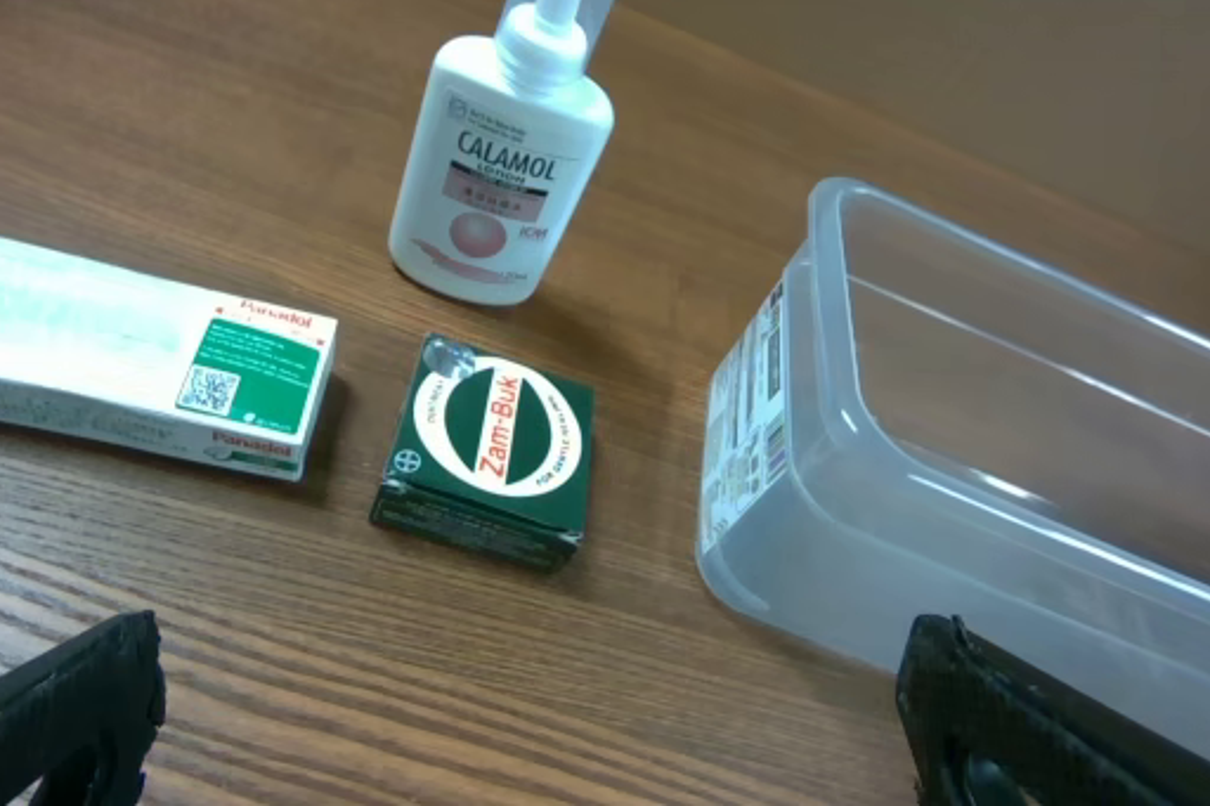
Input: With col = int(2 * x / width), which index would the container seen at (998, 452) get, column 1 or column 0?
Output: column 1
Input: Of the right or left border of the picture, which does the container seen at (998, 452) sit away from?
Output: left
